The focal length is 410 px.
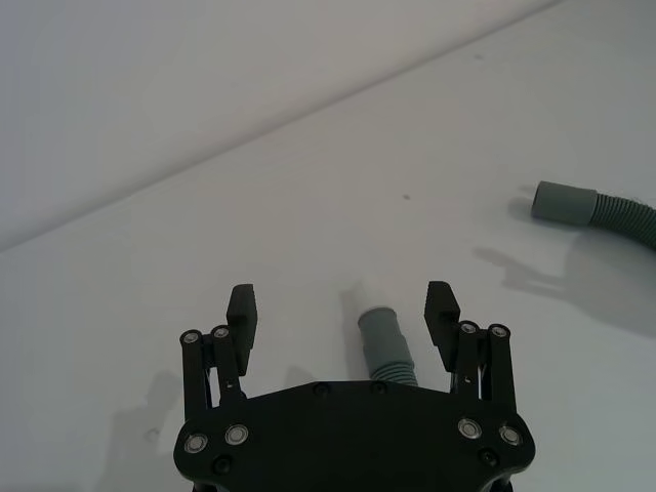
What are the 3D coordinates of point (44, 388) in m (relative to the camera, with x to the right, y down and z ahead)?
(-0.148, 0.074, 0.210)

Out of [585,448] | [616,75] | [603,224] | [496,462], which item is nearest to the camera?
[496,462]

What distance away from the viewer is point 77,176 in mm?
301

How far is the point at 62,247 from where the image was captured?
0.273 metres

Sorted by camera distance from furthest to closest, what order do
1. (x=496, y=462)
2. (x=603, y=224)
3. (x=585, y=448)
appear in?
(x=603, y=224), (x=585, y=448), (x=496, y=462)

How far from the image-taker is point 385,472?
8.7 centimetres

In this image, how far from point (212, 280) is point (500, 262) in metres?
0.198

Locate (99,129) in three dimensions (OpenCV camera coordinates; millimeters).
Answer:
(-166, -86, 293)

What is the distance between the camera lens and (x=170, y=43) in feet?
0.958

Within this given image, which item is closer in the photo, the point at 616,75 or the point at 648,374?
the point at 648,374

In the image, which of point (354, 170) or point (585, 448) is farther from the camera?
point (354, 170)

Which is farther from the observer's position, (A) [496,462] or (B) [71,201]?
(B) [71,201]

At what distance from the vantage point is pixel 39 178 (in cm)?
28.4

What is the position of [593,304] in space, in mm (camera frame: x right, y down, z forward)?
(176, 38, 264)

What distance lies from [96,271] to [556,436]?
28.6 centimetres

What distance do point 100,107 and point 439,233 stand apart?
26.0 cm

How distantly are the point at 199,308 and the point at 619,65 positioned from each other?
524 mm

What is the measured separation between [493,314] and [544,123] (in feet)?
0.829

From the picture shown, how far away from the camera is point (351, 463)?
0.089 metres

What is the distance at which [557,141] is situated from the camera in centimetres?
38.4

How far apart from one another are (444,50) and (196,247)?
0.411m

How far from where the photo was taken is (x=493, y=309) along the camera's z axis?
0.258 m

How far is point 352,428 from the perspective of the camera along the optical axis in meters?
0.097
